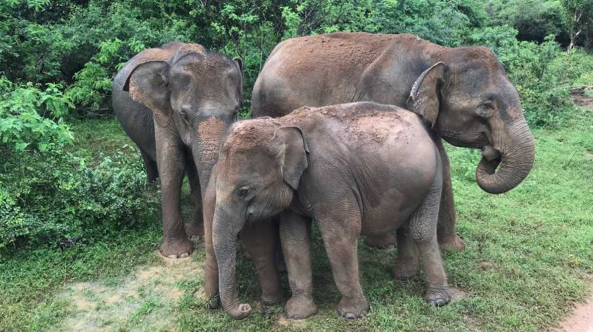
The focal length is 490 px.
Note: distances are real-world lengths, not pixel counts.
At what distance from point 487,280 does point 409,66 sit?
6.63 feet

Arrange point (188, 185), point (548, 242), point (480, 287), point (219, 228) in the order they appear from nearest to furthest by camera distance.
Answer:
point (219, 228) → point (480, 287) → point (548, 242) → point (188, 185)

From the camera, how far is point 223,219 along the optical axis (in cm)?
341

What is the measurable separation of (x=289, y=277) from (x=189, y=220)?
219 cm

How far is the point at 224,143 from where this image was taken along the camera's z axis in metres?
3.40

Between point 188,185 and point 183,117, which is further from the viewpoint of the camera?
point 188,185

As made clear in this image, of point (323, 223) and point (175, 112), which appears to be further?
point (175, 112)

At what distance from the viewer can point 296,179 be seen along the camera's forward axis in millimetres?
3484

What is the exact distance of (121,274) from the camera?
4570 millimetres

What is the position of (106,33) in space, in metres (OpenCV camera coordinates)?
(-3.33, -2.32, 8.64)

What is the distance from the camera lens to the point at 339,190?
11.9 feet

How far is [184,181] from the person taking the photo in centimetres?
688

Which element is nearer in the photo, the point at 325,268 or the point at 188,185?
the point at 325,268

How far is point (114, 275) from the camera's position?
14.9ft

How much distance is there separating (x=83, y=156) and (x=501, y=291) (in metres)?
5.45

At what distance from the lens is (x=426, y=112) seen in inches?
164

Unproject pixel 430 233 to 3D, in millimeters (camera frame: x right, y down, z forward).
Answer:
(1070, 538, 3949)

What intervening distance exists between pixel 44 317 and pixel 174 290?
1.02 meters

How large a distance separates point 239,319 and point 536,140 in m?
6.87

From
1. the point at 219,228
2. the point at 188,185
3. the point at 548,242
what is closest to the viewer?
the point at 219,228

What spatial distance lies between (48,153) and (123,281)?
1.78m

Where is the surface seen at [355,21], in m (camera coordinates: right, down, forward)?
(1.04, -2.55, 8.73)

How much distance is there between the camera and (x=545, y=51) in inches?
399
